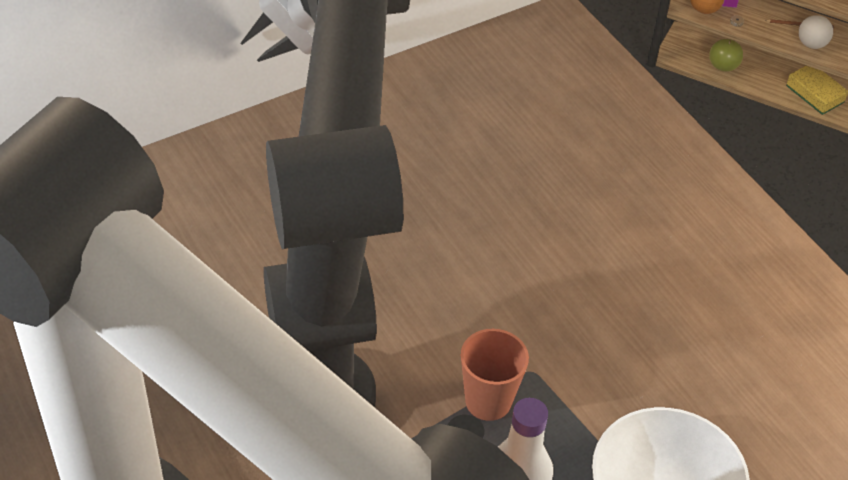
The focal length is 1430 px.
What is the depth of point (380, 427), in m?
0.930
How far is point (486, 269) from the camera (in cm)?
163.5
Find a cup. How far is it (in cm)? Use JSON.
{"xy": [493, 365], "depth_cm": 151.0}
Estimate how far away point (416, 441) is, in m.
0.974
